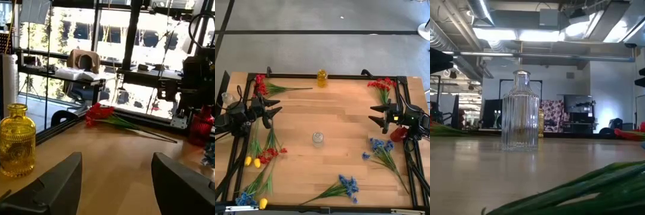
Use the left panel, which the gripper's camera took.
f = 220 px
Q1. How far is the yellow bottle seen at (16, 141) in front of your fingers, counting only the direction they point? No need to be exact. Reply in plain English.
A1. Still 0.24m.

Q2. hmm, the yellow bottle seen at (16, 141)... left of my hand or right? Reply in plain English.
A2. I'd say left.

